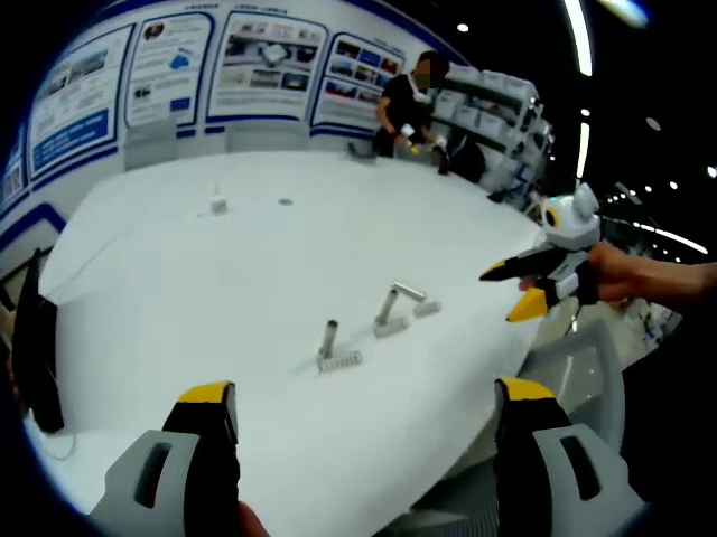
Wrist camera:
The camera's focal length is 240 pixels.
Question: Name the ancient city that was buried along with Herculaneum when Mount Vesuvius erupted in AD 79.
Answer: Pompeii

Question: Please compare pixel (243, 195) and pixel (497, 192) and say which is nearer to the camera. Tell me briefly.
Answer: Looking at pixel (243, 195) and pixel (497, 192), the camera sits closer to pixel (243, 195).

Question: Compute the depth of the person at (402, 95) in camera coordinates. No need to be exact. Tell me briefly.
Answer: Seen from the camera, the person at (402, 95) lies at a depth of 1.2 m.

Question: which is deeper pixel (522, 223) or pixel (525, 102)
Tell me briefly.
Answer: Comparing pixel (525, 102) and pixel (522, 223), the more distant object is pixel (525, 102).

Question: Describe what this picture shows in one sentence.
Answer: A fisheye view shows a white table with small metal cylinders and a spring on it, black and yellow gripper fingers around it, and a person standing near shelves and wall posters in the background.

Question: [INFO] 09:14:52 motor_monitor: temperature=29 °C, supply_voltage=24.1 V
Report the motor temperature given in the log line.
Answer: 29 °C

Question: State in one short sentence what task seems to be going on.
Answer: Someone seems to be using hand-held grippers to handle small metal parts on a table.

